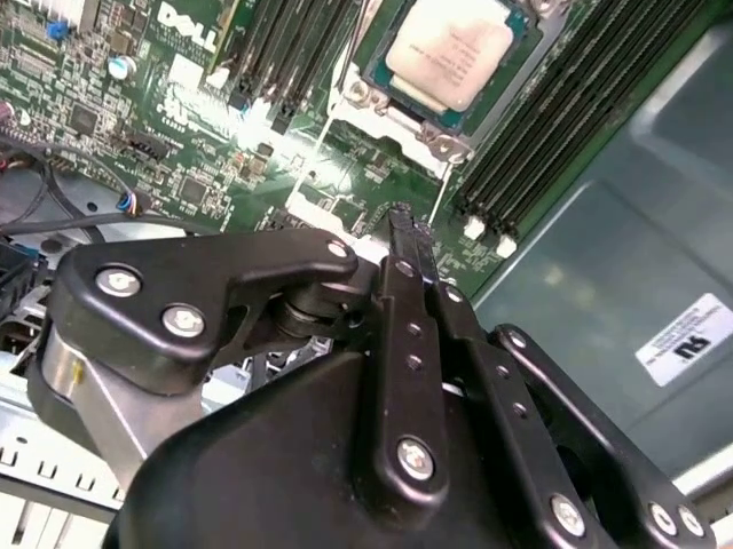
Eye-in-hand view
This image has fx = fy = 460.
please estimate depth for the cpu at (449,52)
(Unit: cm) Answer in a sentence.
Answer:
Along the camera's viewing axis, the cpu at (449,52) is 19.1 cm out.
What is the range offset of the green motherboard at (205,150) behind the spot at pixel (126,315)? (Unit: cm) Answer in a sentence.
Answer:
The difference in camera distance, the green motherboard at (205,150) minus the spot at pixel (126,315), is 15.6 cm.
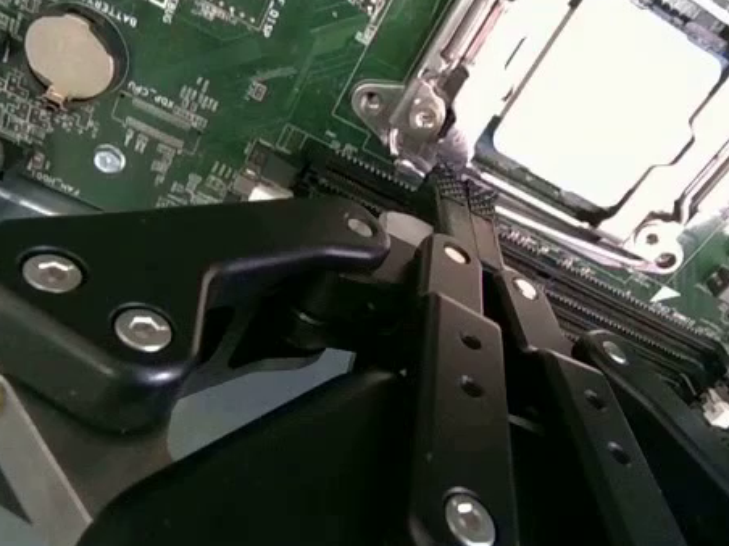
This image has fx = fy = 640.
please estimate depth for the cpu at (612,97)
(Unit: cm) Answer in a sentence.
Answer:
Along the camera's viewing axis, the cpu at (612,97) is 14.3 cm out.
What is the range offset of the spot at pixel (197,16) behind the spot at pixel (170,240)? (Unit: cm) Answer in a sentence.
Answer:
The difference in camera distance, the spot at pixel (197,16) minus the spot at pixel (170,240), is 5.8 cm.
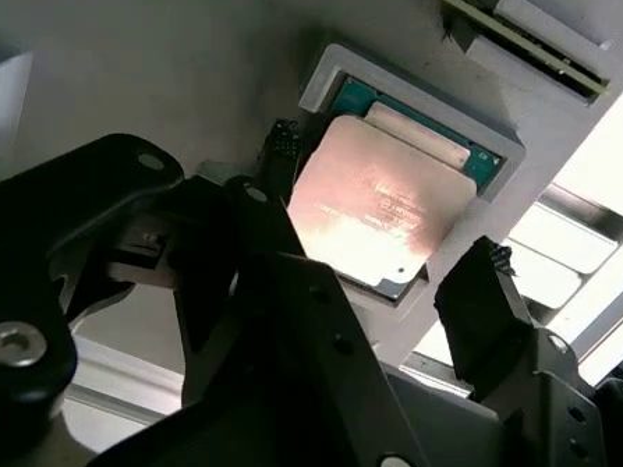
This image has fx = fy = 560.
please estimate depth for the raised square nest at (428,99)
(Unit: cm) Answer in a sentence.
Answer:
Along the camera's viewing axis, the raised square nest at (428,99) is 13.6 cm out.
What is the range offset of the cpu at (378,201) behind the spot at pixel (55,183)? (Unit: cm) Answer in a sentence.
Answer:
The difference in camera distance, the cpu at (378,201) minus the spot at pixel (55,183), is 5.6 cm.
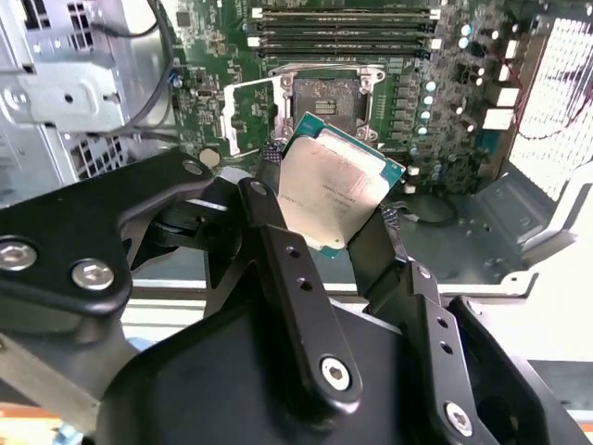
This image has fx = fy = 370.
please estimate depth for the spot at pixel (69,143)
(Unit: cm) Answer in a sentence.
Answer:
Along the camera's viewing axis, the spot at pixel (69,143) is 29.2 cm out.
